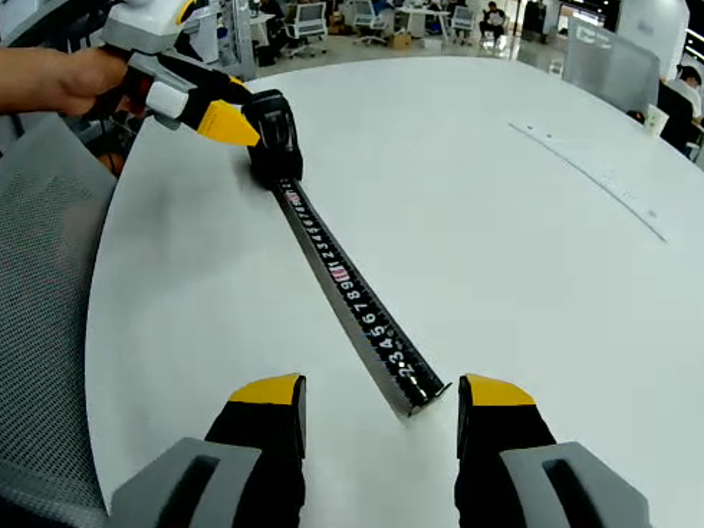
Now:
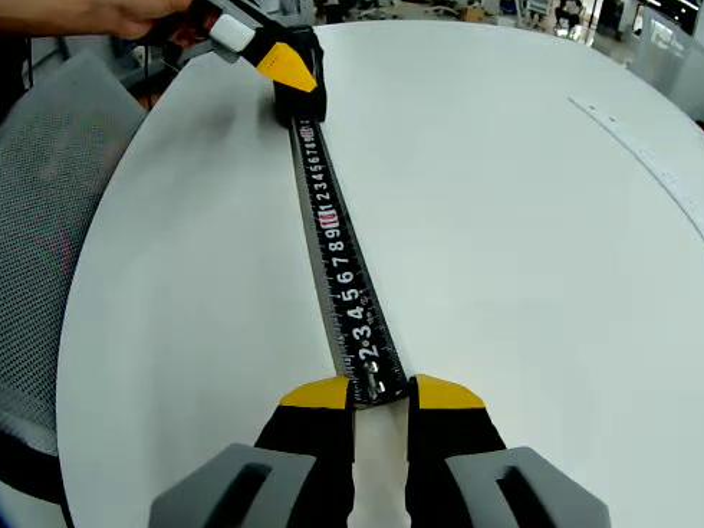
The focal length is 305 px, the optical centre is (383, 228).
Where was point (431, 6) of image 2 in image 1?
[359, 37]
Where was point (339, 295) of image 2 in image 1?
[370, 333]
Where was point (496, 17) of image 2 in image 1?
[423, 40]
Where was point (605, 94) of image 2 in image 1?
[539, 110]
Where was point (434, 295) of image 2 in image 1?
[434, 316]
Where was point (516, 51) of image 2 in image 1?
[453, 81]
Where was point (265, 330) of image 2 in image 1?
[303, 372]
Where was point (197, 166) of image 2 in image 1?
[187, 231]
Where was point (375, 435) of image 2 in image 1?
[420, 433]
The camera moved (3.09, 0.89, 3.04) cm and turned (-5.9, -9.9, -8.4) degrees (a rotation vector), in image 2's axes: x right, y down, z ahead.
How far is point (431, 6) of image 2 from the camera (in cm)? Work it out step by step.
Same point in image 1: (359, 37)
Lens distortion: too large to triangulate
Depth ≈ 362.7 cm
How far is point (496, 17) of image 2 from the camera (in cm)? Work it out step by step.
Same point in image 1: (423, 40)
Lens distortion: too large to triangulate
Depth ≈ 345.6 cm
